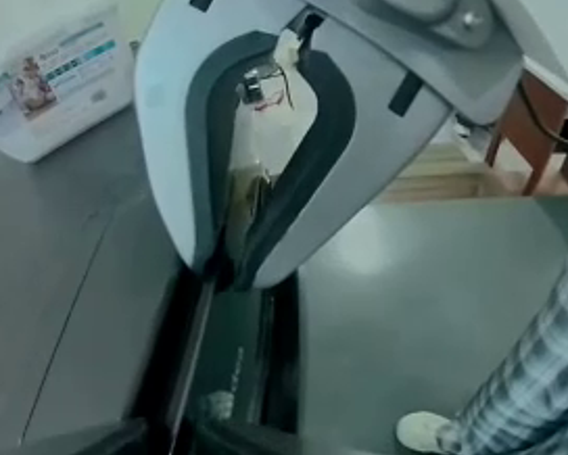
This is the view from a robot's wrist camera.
[request] So which is further, the point at <53, 32> or the point at <353, 401>?
[reply] the point at <353, 401>
[request] please estimate depth for the point at <143, 372>
Roughly is fine.
[reply] Looks like 0.10 meters.
[request] So how far away from us is the point at <5, 168> in this picture? Roughly is fine.
[reply] Somewhere near 0.21 meters.
[request] How far does the point at <86, 372> lie from the point of view of this shot? Roughly is fine.
[reply] Depth: 0.10 meters.
